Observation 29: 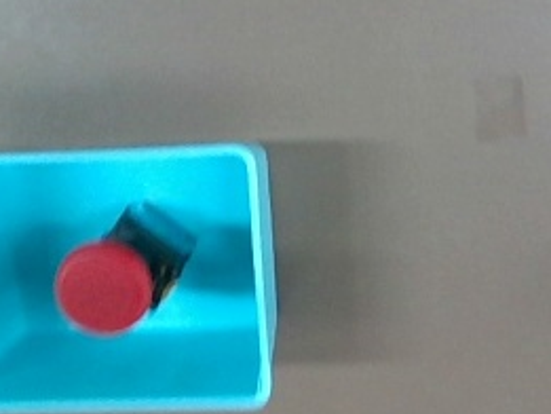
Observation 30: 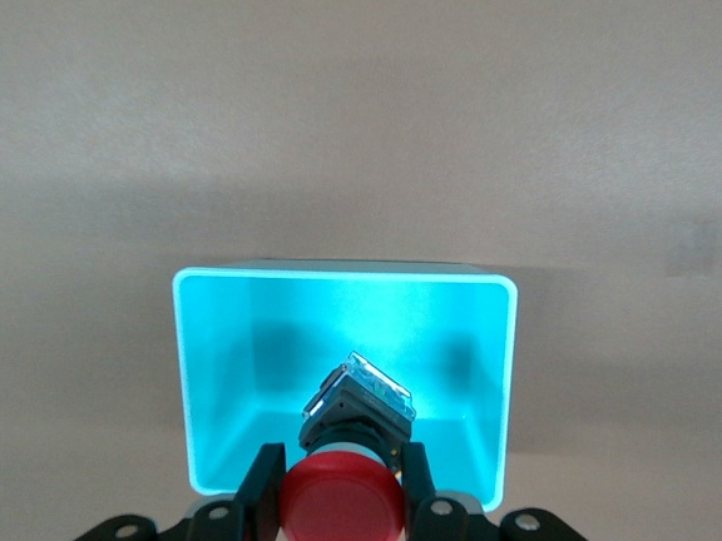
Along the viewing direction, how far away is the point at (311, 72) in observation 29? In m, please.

~0.381 m.

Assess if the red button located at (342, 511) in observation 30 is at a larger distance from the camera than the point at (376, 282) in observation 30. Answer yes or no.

No.

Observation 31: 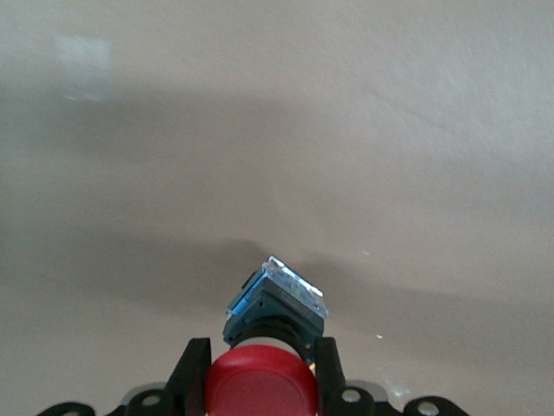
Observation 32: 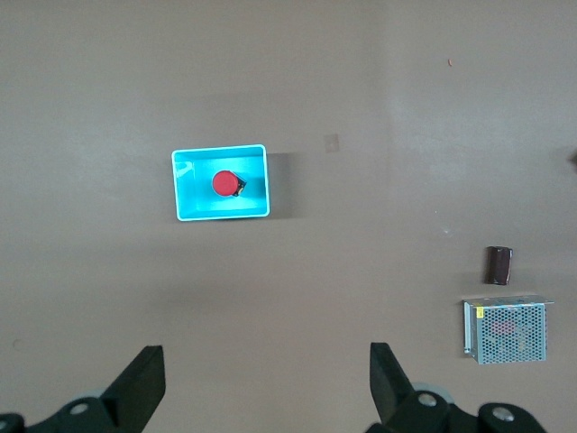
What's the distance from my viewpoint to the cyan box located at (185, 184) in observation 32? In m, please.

~0.562 m.

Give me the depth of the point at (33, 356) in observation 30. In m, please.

~0.301 m.

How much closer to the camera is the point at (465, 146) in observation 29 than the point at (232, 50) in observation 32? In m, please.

0.200 m.

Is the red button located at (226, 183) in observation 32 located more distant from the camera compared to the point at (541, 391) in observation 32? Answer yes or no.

No.

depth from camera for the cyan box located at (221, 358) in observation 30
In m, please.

~0.244 m.

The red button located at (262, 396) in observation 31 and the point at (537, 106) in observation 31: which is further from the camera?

The point at (537, 106) in observation 31.

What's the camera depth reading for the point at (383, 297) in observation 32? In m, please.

~0.610 m.

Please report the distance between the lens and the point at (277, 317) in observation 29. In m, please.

~0.407 m.

